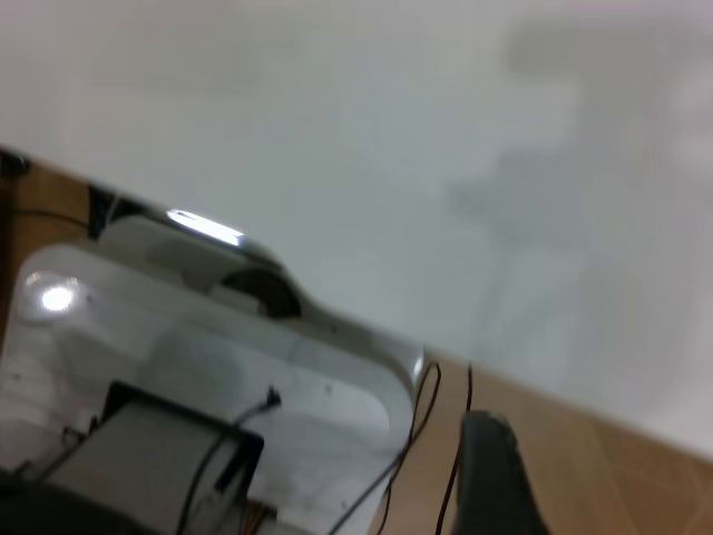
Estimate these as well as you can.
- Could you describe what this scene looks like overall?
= A large, smooth white surface fills the upper part of the view, with soft grey shadows or reflections on it. Below it is a glossy white rounded panel or base holding a grey and black boxy object, with dark cables running nearby. A tan, wood-toned floor shows at the lower right, and the picture is somewhat blurry.
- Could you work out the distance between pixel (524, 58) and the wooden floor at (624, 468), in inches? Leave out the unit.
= 35.8
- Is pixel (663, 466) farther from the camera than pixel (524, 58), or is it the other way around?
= pixel (663, 466)
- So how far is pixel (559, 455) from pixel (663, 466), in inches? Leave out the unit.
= 6.3
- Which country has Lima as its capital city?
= Peru
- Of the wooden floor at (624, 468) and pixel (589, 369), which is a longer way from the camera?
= wooden floor at (624, 468)
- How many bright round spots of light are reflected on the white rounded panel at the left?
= One bright spot
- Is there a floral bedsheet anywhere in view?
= No, there is no floral bedsheet in view.
